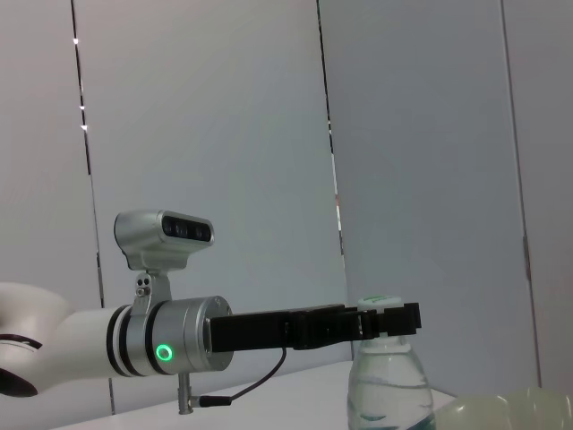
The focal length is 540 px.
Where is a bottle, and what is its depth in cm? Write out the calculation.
Location: (389, 389)
Opposite edges: (349, 381), (427, 381)
Apparent size = 427 - 349 = 78 px
True size ≈ 5.4 cm
Depth = focal length × true size / apparent size = 540 × 5.4 / 78 = 37.4 cm
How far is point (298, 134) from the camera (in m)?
0.925
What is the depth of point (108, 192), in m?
0.809
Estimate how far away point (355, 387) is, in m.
0.385
